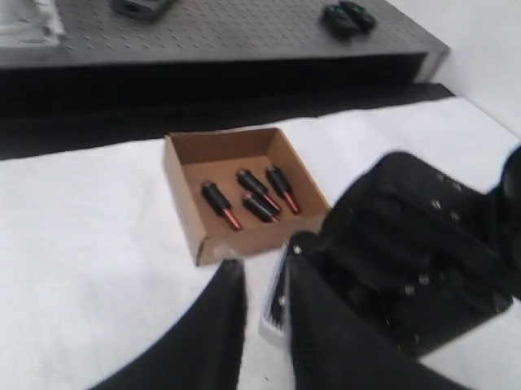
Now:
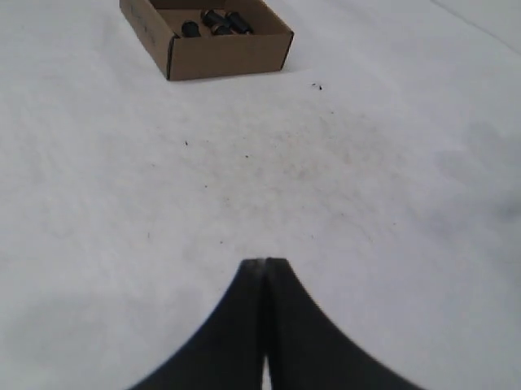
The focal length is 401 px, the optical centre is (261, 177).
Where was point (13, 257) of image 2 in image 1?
out of view
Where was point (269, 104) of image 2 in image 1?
hidden
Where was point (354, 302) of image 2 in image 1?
out of view
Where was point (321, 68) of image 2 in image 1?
hidden
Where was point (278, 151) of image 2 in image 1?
out of view
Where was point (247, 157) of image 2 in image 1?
out of view
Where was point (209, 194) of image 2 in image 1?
out of view
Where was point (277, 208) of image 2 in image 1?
out of view
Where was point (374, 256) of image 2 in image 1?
out of view
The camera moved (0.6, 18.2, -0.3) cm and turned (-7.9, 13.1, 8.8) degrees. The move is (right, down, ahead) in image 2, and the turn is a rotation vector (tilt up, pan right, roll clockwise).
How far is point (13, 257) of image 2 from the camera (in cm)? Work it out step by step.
Same point in image 1: out of view, so can't triangulate
Depth ≈ 24.4 cm
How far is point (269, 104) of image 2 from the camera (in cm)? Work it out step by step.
Same point in image 1: hidden, so can't triangulate
Depth ≈ 43.1 cm
